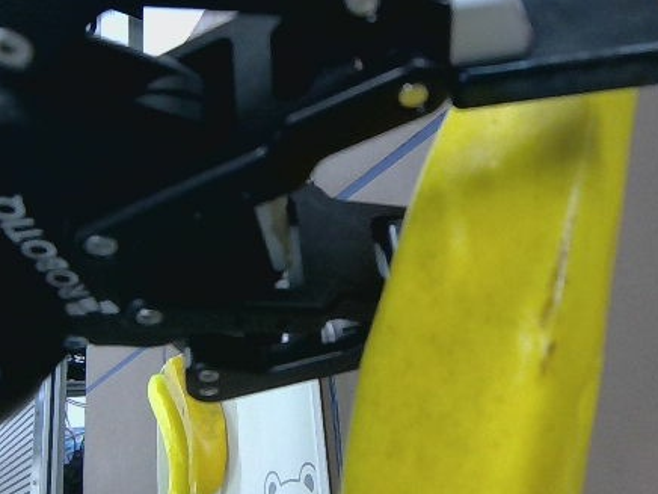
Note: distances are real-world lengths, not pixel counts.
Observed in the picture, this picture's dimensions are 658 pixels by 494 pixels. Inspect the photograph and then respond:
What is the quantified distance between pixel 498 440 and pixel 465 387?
10mm

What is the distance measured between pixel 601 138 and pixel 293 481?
1.816ft

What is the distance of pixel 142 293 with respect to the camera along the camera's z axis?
0.145m

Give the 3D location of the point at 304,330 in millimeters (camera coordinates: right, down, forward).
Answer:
(-6, 20, 175)

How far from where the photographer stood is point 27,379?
14.9 centimetres

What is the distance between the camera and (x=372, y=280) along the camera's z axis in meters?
0.168

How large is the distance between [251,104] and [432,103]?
0.095 ft

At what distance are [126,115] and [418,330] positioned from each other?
0.203 feet

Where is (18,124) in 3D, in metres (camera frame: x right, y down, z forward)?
(-0.045, -0.018, 0.104)

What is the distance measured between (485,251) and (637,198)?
268 millimetres

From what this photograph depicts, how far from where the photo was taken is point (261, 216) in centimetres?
13.0

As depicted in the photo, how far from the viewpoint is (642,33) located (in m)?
0.104

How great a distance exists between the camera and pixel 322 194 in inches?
7.37

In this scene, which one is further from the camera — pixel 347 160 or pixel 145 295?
pixel 347 160

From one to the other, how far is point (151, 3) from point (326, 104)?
0.030m

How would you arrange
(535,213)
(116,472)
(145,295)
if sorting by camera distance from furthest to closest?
1. (116,472)
2. (145,295)
3. (535,213)

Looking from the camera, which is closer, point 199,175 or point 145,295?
point 199,175

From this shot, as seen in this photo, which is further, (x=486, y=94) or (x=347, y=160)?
(x=347, y=160)

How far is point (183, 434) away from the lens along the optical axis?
0.779 meters

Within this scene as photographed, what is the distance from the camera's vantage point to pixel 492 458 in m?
0.113

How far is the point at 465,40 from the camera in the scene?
0.322 ft

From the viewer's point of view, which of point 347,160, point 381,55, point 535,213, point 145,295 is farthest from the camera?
point 347,160

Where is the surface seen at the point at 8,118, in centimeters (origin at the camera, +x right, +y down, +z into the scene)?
(-4.6, -1.8, 10.2)
